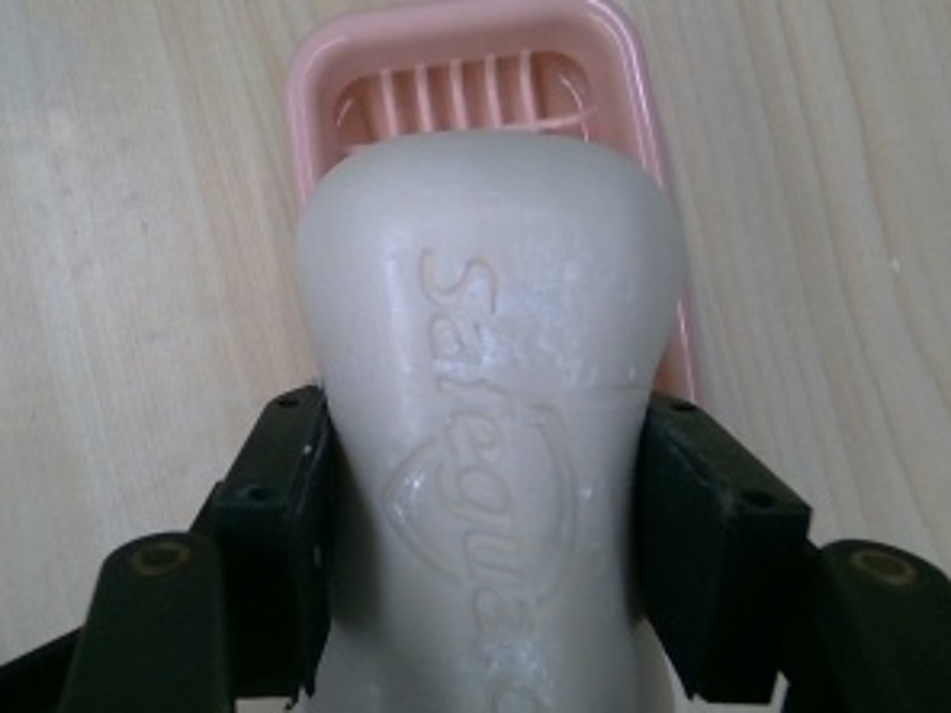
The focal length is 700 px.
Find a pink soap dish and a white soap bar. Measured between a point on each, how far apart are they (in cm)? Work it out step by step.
Pink soap dish: at (509, 65), depth ≈ 16.7 cm
White soap bar: at (489, 242), depth ≈ 6.8 cm
Difference in the image plane ≈ 6.5 cm
Depth difference = 16.7 − 6.8 = 9.9 cm
Total distance = √(difference in the image plane² + depth difference²) = √(6.5² + 9.9²) = 11.8 cm
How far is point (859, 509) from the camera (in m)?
0.190
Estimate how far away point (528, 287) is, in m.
0.068
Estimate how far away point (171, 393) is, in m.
0.190
